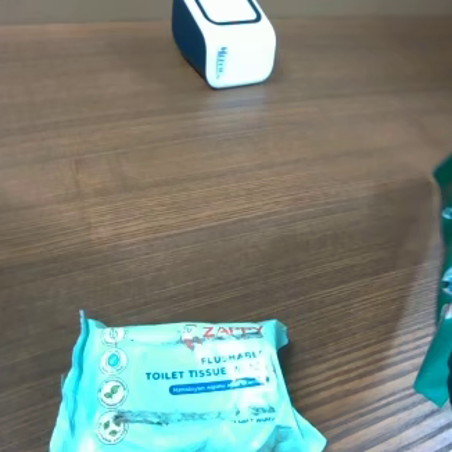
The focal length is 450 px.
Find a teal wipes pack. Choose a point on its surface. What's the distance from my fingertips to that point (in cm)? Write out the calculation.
Where the fingertips would meet: at (214, 362), depth ≈ 9.5 cm
Teal wipes pack: at (176, 384), depth ≈ 22.0 cm
Ahead = object depth - fingertip depth = 22.0 - 9.5 = 12.5 cm
Right of the fingertips ≈ -2.0 cm
Down from the fingertips ≈ 5.5 cm
Total distance = √(ahead² + right² + down²) = √(12.5² + (-2.0)² + 5.5²) = 13.8 cm
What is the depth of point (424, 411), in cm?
25.8
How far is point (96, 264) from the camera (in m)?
0.303
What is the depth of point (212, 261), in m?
0.319
